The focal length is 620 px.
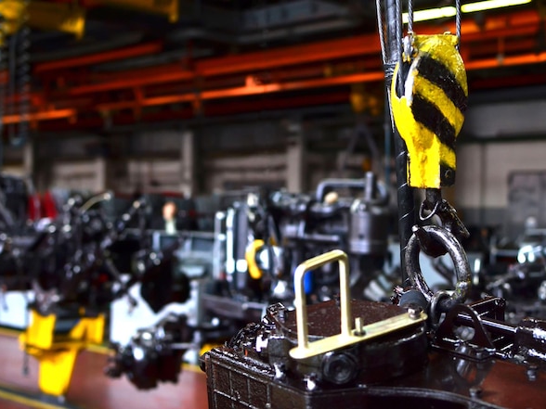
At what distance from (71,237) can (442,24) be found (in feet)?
10.5

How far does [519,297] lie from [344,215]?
3.76 ft

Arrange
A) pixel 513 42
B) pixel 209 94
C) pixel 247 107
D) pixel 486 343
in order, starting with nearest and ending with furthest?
pixel 486 343 < pixel 513 42 < pixel 209 94 < pixel 247 107

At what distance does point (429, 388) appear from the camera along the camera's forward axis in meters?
1.04

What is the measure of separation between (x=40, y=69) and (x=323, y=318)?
927 centimetres

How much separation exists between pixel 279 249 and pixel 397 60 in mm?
2520

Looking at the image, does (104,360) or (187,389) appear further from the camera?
(104,360)

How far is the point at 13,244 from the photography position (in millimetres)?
5274

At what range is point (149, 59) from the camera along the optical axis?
941cm

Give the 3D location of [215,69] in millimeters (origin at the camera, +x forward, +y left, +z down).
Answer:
(7874, 727, -1726)

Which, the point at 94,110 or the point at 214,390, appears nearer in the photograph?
the point at 214,390

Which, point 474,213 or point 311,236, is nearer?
point 311,236

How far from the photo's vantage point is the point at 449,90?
4.10 feet

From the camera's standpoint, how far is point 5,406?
15.9 ft

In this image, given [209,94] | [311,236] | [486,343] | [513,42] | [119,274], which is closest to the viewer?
[486,343]

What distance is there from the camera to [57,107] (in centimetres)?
1067

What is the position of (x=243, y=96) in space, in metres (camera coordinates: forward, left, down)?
(10.26, 0.49, -1.79)

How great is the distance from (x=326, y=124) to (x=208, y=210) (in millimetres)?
3590

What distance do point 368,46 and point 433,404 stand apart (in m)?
5.62

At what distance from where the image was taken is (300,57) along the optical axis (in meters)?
6.84

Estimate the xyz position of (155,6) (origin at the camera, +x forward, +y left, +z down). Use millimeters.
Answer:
(5588, 1061, -1787)

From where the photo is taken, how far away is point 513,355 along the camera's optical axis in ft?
4.04

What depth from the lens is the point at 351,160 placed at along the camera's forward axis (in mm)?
10596
